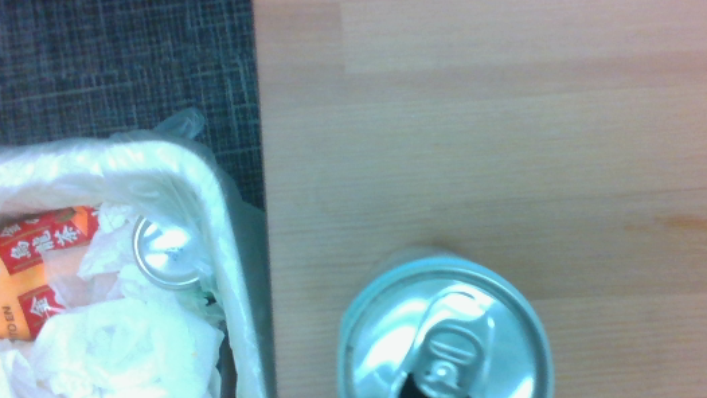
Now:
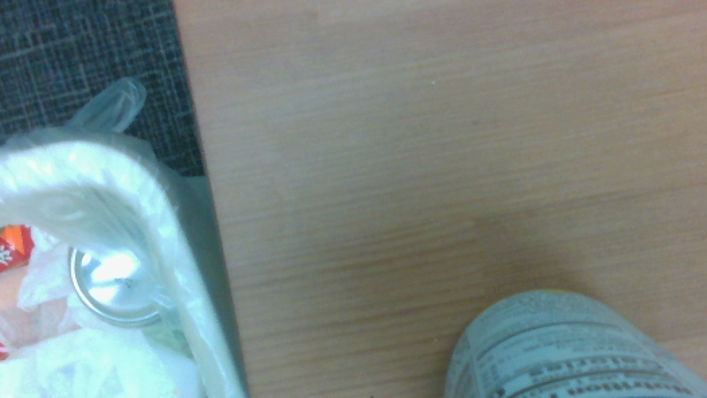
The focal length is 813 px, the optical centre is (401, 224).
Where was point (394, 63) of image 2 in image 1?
[390, 101]
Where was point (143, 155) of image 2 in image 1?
[207, 156]
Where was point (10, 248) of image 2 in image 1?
[76, 230]
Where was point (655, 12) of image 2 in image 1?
[555, 88]
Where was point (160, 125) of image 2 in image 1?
hidden
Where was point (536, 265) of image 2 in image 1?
[468, 239]
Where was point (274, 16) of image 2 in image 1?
[319, 64]
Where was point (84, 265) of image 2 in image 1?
[146, 236]
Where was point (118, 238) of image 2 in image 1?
[179, 216]
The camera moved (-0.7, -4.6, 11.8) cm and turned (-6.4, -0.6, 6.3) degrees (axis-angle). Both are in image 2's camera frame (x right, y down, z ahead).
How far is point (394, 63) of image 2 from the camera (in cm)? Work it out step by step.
In image 1: (390, 101)
Lens distortion: small
With the camera's turn undone = (390, 101) rotated by (6.4, 0.6, -6.3) degrees = (380, 8)
Parallax in y = 8 - 63 = -55 px
Pixels from centre = 8 - 224 = -216 px
Depth = (focal length × move down - pixels from centre × move ahead) / parallax = (813 × (-4.6) - (-216) × 11.8) / (-55) = (-3739.8 - (-2548.8)) / (-55) = -1191 / (-55) = 21.7 cm
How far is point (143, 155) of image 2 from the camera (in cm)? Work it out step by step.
In image 1: (207, 156)
Lens distortion: small
With the camera's turn undone = (207, 156) rotated by (6.4, 0.6, -6.3) degrees = (202, 85)
Parallax in y = 85 - 155 = -70 px
Pixels from centre = 85 - 224 = -139 px
Depth = (focal length × move down - pixels from centre × move ahead) / parallax = (813 × (-4.6) - (-139) × 11.8) / (-70) = (-3739.8 - (-1640.2)) / (-70) = -2099.6 / (-70) = 30.0 cm
